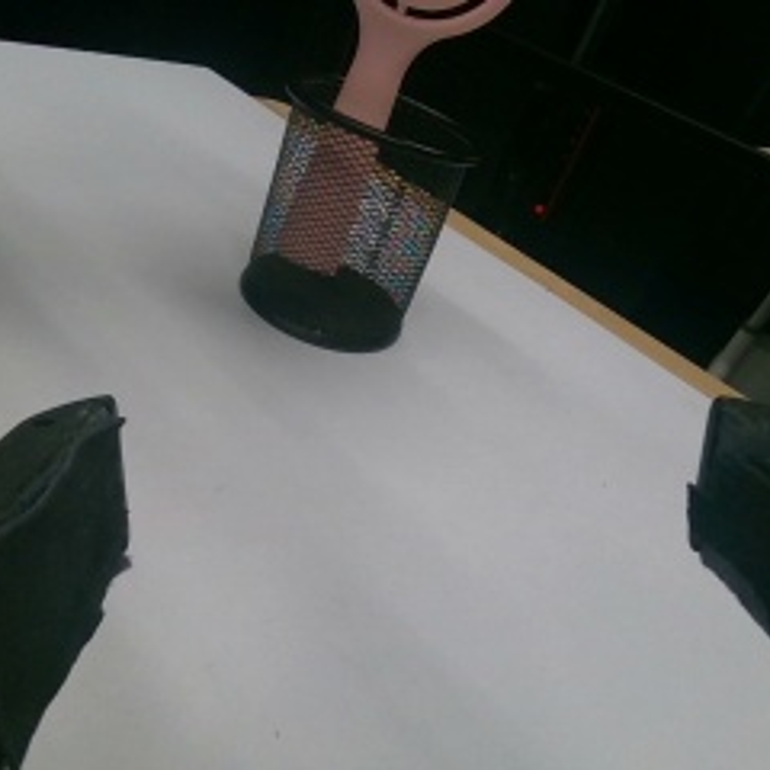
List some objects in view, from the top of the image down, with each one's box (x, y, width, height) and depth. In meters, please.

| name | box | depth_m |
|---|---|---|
| pink plastic handheld fan | [282, 0, 228, 276] | 0.286 |
| black mesh pen holder | [241, 80, 234, 273] | 0.287 |

